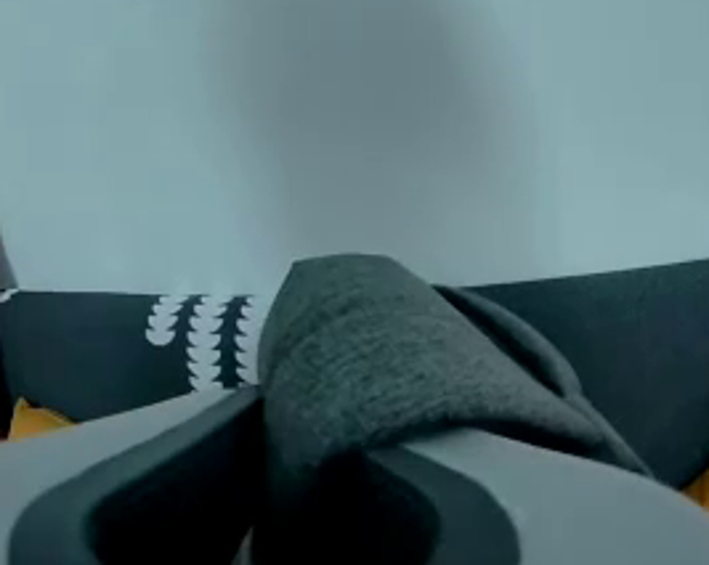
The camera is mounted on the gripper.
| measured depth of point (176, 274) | 17.6 in |
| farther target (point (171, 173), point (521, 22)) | point (171, 173) |
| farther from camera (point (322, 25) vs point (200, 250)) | point (200, 250) |
